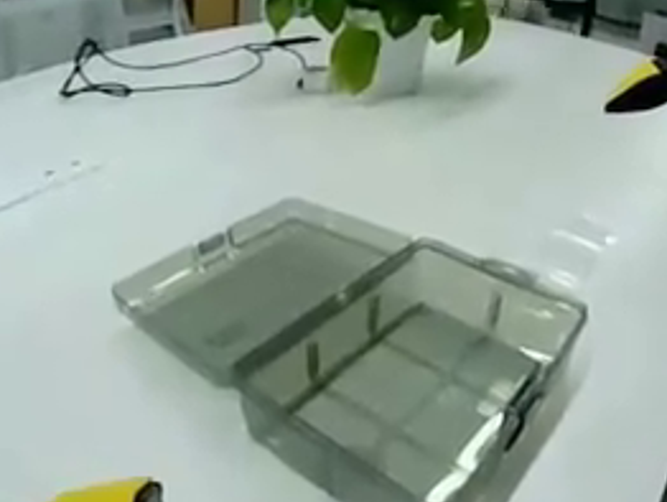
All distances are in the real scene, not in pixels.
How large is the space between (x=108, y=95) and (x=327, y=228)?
0.573 metres

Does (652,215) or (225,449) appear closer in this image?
(225,449)

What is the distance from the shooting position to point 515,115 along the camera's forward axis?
73.2 cm

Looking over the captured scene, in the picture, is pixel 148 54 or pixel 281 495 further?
pixel 148 54

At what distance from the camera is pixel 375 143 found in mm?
602

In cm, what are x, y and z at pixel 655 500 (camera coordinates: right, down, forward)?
(15.4, 12.8, 21.1)

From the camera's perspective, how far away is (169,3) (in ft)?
9.267

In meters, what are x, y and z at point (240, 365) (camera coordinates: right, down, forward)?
(-0.045, 0.053, 0.248)

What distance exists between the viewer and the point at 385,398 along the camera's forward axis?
280 mm

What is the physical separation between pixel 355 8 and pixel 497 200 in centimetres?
35.7

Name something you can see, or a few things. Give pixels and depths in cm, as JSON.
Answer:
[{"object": "box", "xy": [393, 368], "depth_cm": 30.1}]

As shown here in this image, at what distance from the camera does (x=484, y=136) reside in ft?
2.107

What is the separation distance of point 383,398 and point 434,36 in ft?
2.250

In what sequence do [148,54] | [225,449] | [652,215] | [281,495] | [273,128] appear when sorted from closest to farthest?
[281,495] < [225,449] < [652,215] < [273,128] < [148,54]

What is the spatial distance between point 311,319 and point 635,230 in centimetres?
34.2

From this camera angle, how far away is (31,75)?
93.4cm

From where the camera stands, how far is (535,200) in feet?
1.609

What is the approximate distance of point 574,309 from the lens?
0.273 meters
